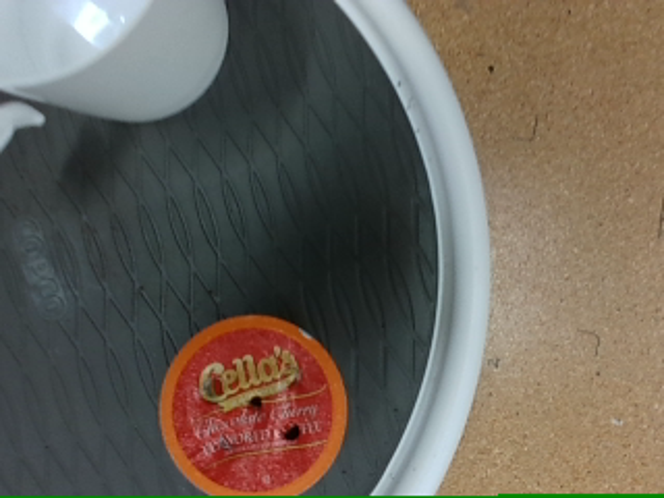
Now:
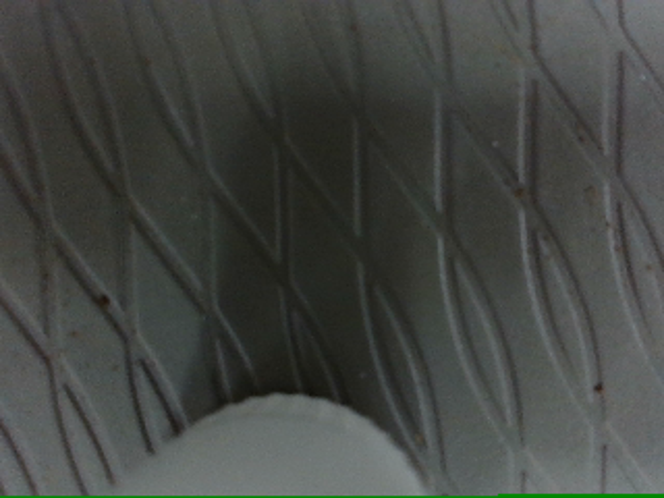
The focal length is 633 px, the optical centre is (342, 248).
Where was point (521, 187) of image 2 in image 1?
[356, 256]
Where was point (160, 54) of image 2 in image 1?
[234, 208]
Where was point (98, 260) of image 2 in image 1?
[209, 278]
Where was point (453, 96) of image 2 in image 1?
[333, 225]
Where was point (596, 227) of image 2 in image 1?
[382, 270]
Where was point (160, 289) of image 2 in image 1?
[230, 289]
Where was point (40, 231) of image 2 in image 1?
[189, 267]
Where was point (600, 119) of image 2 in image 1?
[382, 234]
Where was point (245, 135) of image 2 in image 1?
[262, 236]
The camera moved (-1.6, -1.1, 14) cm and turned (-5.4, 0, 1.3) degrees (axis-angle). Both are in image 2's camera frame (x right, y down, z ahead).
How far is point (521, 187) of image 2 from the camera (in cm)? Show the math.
In image 1: (356, 256)
Lens distortion: small
With the camera's turn undone = (356, 256) rotated by (5.4, 0, -1.3) degrees = (356, 196)
Parallax in x = 356 - 521 = -165 px
Pixels from centre = 356 - 342 = 14 px
Depth = (focal length * move right - pixels from centre * move ahead) / parallax = (633 * (-1.6) - 14 * 14) / (-165) = (-1012.8 - 196) / (-165) = -1208.8 / (-165) = 7.3 cm
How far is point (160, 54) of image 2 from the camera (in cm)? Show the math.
In image 1: (234, 208)
Lens distortion: small
With the camera's turn undone = (234, 208) rotated by (5.4, 0, -1.3) degrees = (231, 150)
Parallax in y = 150 - 54 = 96 px
Pixels from centre = 150 - 248 = -98 px
Depth = (focal length * move down - pixels from centre * move ahead) / parallax = (633 * (-1.1) - (-98) * 14) / 96 = (-696.3 - (-1372)) / 96 = 675.7 / 96 = 7.0 cm
